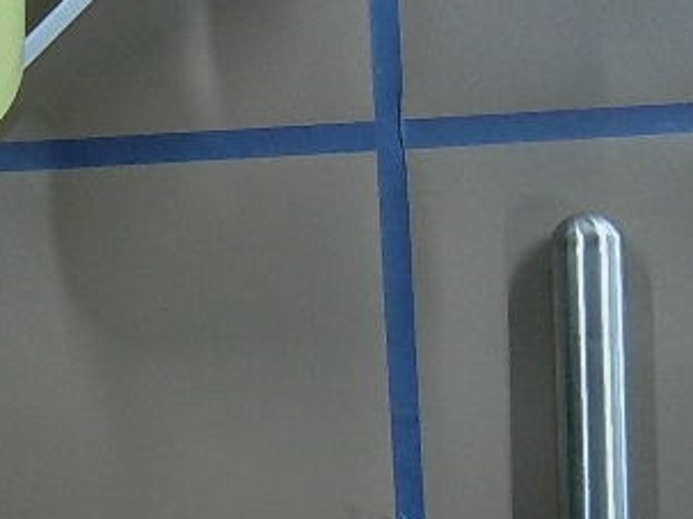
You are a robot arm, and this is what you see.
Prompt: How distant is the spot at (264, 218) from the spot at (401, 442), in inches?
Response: 3.5 in

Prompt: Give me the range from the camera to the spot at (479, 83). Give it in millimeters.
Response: 359 mm

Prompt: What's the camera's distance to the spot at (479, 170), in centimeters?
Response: 35.7 cm

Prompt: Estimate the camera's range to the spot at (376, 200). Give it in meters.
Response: 0.356 m

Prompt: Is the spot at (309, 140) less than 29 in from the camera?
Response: yes

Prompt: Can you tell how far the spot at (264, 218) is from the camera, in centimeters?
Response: 35.5 cm

